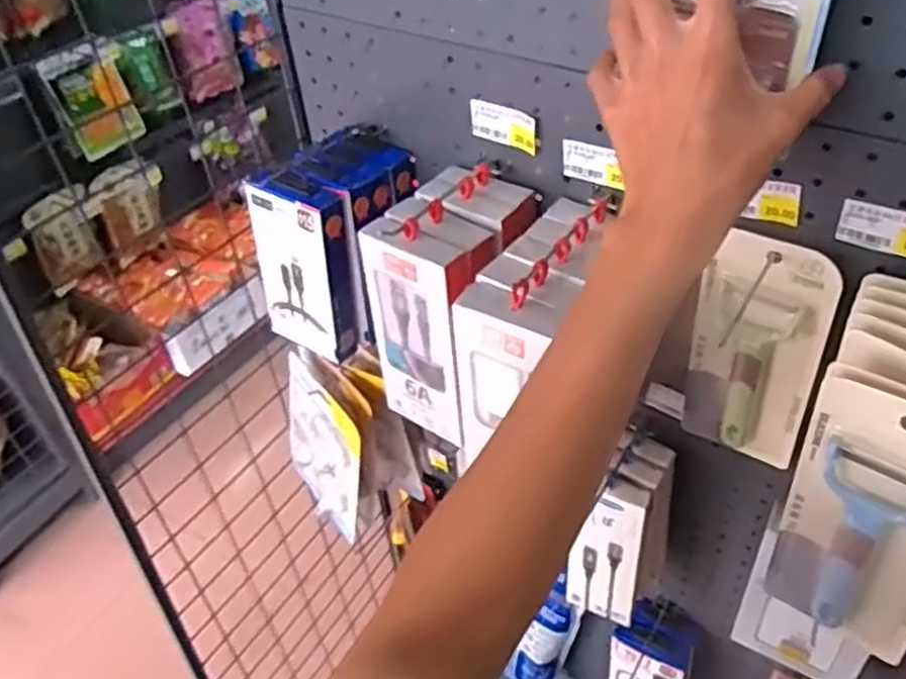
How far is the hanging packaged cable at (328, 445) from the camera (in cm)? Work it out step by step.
Edges: (298, 348), (354, 542)
Physical size ~ 20.2 cm
Size in pixels = sqrt((354 - 298)**2 + (542 - 348)**2) = 202 px
Focal length ~ 750 px
Distance from the camera = focal length * physical size / size in pixels = 750 * 20.2 / 202 = 75.0 cm
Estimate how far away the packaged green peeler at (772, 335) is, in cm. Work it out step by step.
Edges: (789, 242), (727, 447)
Physical size ~ 15.6 cm
Size in pixels = sqrt((789 - 727)**2 + (447 - 242)**2) = 214 px
Distance from the camera = focal length * physical size / size in pixels = 750 * 15.6 / 214 = 54.7 cm
